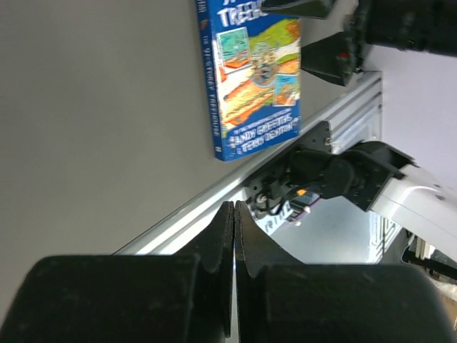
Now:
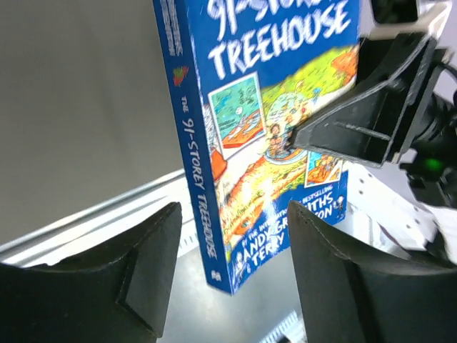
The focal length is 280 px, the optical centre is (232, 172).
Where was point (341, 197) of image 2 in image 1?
moved
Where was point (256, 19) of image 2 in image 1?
out of view
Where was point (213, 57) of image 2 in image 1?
moved
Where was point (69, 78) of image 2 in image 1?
out of view
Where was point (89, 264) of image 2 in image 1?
on the gripper
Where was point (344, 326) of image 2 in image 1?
on the gripper
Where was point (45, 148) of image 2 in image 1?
out of view
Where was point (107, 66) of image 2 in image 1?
out of view
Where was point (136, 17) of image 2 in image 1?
out of view
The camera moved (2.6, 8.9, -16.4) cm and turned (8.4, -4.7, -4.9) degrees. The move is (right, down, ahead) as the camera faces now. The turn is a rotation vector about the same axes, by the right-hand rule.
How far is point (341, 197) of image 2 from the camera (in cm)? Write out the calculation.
Same point in image 1: it moved, so can't triangulate
Depth ~ 24.2 cm
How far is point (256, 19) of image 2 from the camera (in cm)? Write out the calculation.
Same point in image 1: out of view, so can't triangulate
Depth ~ 15.1 cm
